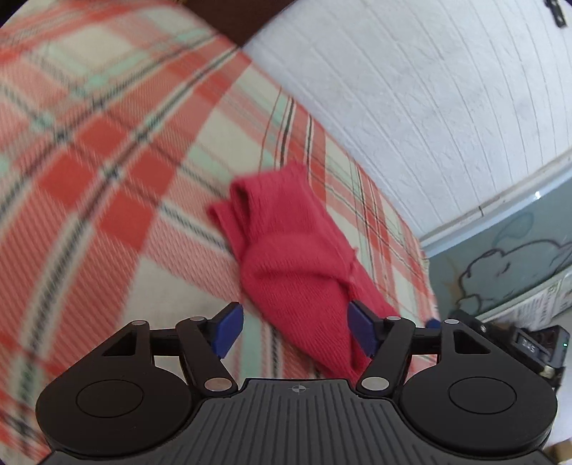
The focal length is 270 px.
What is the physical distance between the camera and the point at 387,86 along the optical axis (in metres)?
0.507

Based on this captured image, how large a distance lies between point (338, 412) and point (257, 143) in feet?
1.036

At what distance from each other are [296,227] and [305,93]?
0.441 metres

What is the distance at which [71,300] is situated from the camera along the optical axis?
9.6 centimetres

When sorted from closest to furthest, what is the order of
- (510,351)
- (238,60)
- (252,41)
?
(510,351), (238,60), (252,41)

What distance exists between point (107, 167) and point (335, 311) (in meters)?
0.208

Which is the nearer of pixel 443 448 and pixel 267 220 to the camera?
pixel 443 448

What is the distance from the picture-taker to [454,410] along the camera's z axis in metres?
0.043

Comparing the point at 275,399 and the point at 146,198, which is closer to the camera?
the point at 275,399

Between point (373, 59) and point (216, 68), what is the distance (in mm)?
349

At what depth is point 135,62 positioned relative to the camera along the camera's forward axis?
196mm

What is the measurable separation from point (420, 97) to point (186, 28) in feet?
1.705

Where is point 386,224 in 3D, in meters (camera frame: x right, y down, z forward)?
(0.198, -0.041, 0.563)

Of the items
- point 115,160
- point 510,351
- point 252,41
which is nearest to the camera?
point 115,160

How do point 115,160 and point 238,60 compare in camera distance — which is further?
point 238,60

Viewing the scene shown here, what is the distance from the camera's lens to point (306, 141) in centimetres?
43.4

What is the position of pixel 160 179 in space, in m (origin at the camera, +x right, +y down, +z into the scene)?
(-0.101, -0.047, 0.176)

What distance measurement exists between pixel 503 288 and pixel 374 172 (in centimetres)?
111.8

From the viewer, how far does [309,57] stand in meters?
0.467

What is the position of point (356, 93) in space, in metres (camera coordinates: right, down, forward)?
(0.137, -0.337, 0.528)

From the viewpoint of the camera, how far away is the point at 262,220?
0.686 feet

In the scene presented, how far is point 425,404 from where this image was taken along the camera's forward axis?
0.047m

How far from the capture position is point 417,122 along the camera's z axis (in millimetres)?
569
